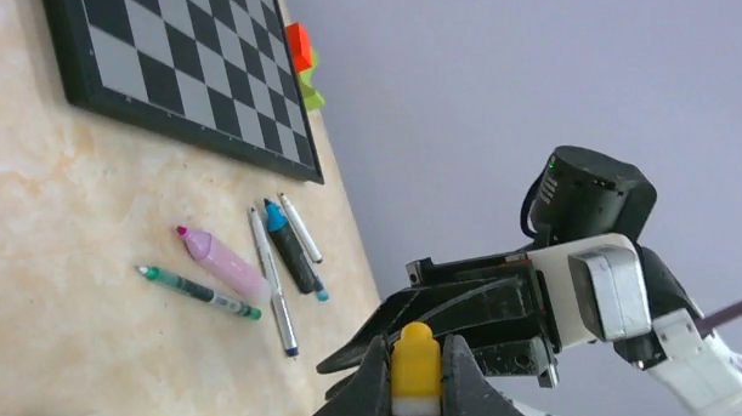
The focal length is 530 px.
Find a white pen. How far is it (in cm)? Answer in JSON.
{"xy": [279, 309], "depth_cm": 44.9}
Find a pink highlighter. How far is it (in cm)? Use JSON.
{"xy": [215, 257], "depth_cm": 36.5}
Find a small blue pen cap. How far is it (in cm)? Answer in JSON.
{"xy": [276, 218], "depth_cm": 47.1}
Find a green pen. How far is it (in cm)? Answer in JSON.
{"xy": [154, 273], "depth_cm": 31.4}
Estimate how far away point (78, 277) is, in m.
0.268
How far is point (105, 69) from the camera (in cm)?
29.5
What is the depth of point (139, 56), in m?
0.328
